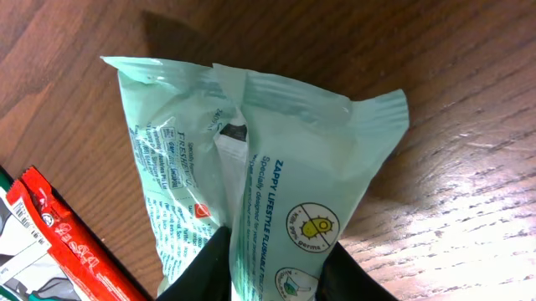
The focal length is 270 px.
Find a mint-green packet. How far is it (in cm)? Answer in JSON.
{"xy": [322, 139], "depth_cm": 7.3}
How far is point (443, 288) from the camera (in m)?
0.093
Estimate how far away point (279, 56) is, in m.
0.081
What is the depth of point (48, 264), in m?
0.156
